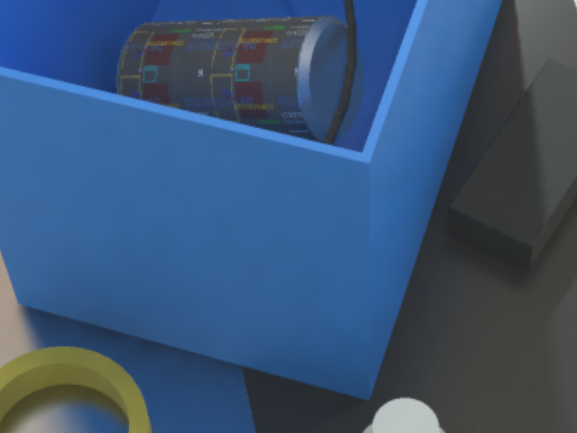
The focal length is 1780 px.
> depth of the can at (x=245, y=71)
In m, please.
Roughly 0.920 meters
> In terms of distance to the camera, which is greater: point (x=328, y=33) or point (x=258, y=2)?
Point (x=258, y=2)
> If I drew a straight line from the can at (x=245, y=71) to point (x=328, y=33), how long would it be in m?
Roughly 0.047 meters
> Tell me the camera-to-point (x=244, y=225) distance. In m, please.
Roughly 0.820 meters
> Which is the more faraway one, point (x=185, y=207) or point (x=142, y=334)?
Point (x=142, y=334)
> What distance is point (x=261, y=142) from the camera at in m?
Roughly 0.757 meters
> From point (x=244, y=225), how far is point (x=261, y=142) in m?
Roughly 0.072 meters
